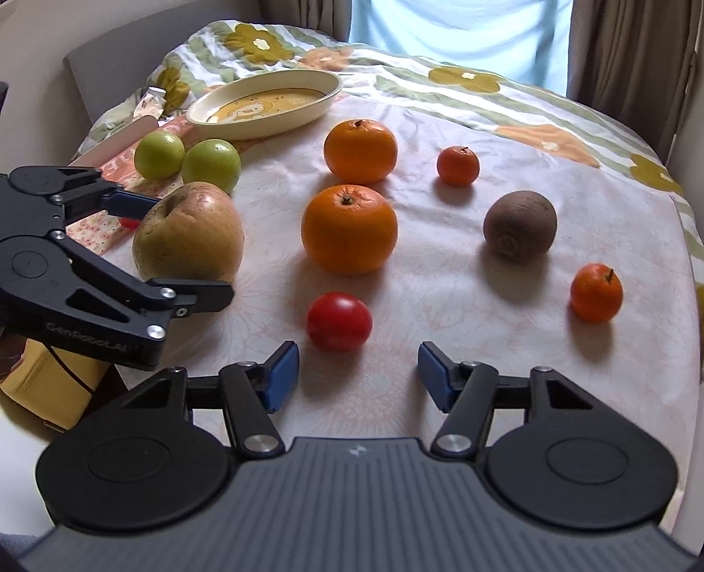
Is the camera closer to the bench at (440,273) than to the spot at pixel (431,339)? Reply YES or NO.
NO
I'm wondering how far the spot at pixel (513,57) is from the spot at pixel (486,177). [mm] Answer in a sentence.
The distance from the spot at pixel (486,177) to the spot at pixel (513,57) is 1413 mm.
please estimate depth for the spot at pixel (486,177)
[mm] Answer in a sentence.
From the viewpoint of this photo, the spot at pixel (486,177) is 269 mm away.
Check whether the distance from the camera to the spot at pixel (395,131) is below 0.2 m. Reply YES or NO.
NO
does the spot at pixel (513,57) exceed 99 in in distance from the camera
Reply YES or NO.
NO
